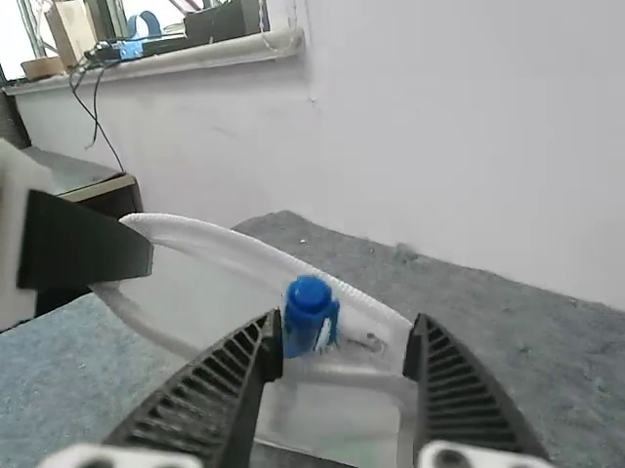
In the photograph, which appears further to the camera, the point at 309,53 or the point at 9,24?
the point at 9,24

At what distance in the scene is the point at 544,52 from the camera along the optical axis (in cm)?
38.6

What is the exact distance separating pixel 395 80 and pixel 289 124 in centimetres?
21.1

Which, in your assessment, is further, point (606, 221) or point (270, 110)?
point (270, 110)

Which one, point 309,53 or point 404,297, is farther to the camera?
point 309,53

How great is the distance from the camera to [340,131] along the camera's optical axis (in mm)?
590

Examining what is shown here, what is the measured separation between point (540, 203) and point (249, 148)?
504mm

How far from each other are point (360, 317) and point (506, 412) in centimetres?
6.7

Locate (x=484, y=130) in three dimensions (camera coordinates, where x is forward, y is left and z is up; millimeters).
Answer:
(442, -164, 105)

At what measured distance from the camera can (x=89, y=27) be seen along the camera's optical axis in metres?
1.343

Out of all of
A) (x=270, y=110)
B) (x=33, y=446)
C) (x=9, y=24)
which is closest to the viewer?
(x=33, y=446)

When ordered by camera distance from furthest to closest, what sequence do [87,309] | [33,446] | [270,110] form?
1. [270,110]
2. [87,309]
3. [33,446]

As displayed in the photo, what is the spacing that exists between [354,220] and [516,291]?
0.844 feet

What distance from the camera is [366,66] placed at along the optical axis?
0.529m

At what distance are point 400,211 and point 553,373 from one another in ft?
0.877

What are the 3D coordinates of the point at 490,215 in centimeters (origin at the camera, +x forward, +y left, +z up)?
(45.4, -17.5, 1.9)

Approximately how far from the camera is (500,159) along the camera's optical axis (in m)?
0.436

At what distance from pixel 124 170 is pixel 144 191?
10.6 centimetres

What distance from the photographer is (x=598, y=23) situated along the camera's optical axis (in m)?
0.350

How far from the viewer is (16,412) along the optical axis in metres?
0.361

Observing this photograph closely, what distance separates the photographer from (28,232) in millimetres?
127

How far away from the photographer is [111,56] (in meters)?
1.077

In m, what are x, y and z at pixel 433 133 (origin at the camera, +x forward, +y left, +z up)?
(0.484, -0.123, 0.112)
